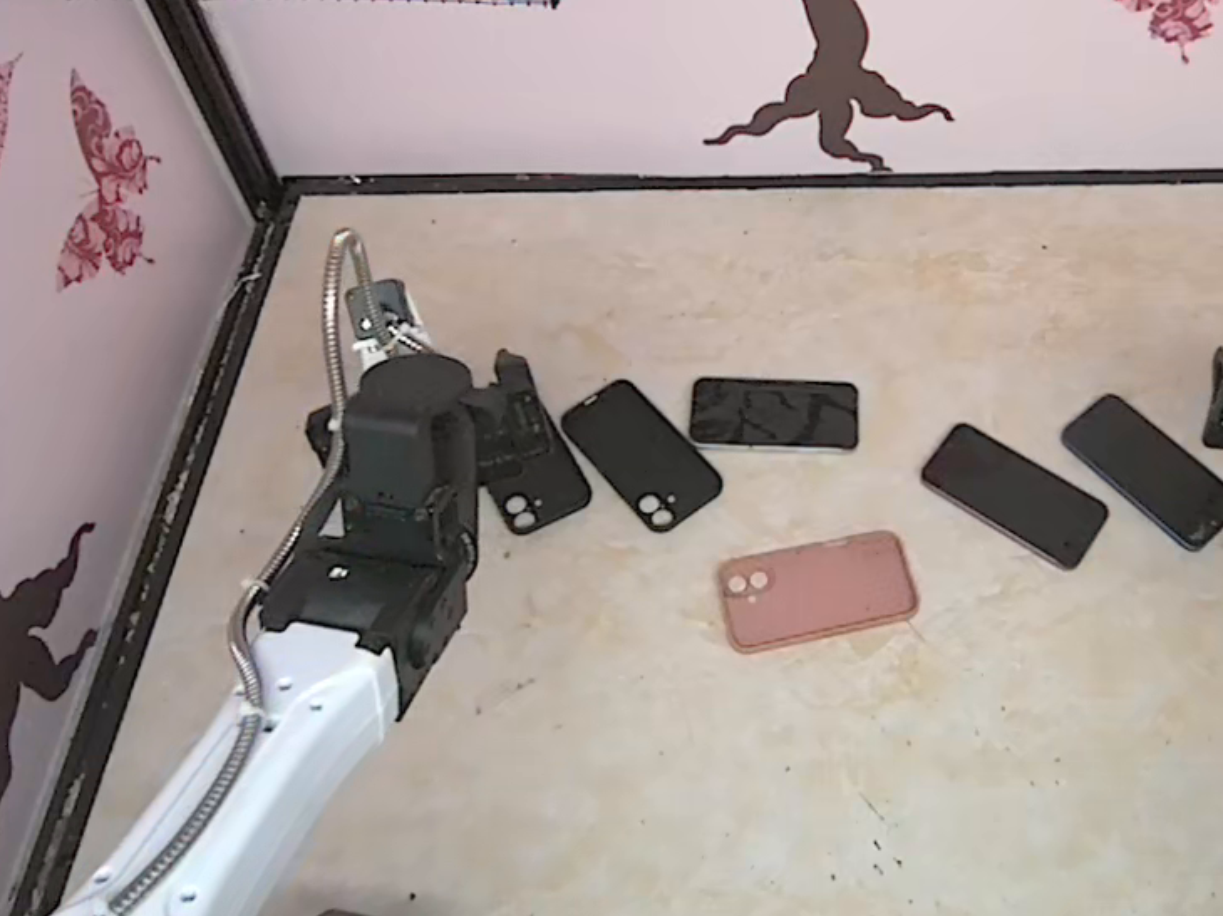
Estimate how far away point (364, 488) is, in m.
0.616
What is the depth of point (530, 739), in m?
0.886
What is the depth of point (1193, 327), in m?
1.117
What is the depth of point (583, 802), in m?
0.851
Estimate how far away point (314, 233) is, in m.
1.205
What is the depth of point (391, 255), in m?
1.180
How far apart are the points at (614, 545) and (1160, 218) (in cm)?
62.5
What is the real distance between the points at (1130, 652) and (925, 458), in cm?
21.9
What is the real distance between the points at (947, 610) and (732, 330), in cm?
33.1
